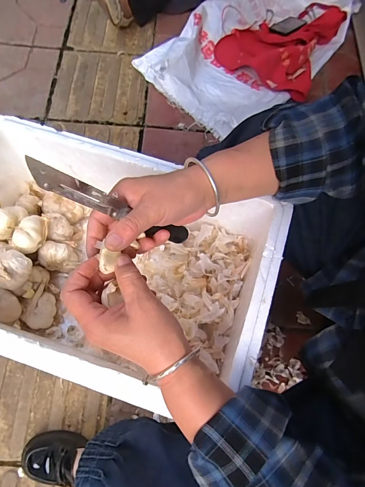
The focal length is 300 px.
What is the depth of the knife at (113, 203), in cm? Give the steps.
Opposite edges: (28, 169), (184, 240)
Physical size parallel to the image plane ≈ 16.7 cm
Size in pixels = √((184 - 28)² + (240 - 169)²) = 171 px
Depth = focal length × physical size / size in pixels = 300 × 16.7 / 171 = 29.3 cm
